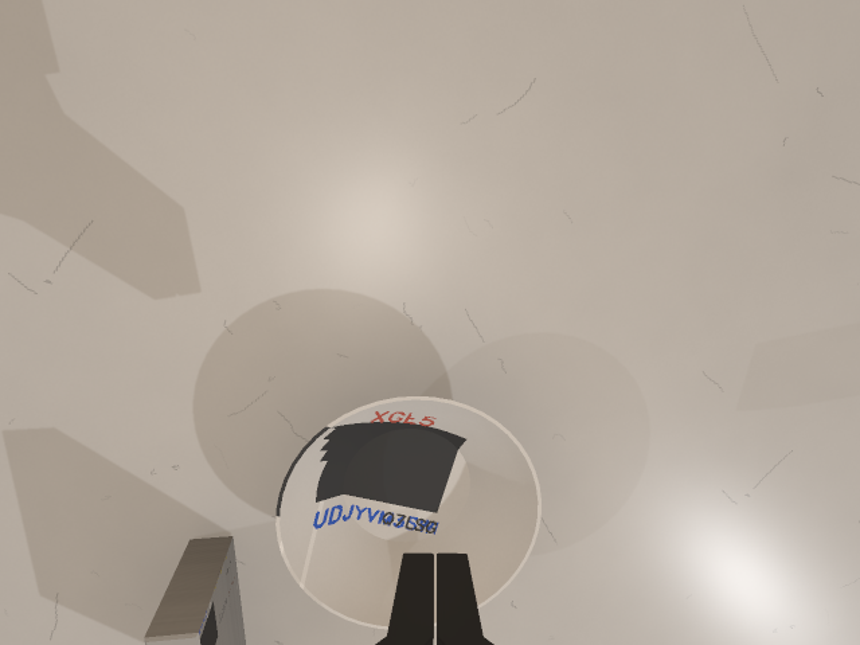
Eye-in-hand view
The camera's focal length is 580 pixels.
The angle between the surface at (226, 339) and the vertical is 90 deg.
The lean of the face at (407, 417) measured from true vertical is 45 deg.
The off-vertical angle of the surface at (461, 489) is 89 deg.
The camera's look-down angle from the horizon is 74 deg.
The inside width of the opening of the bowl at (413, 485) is 3.1 inches.
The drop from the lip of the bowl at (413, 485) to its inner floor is 0.7 inches.
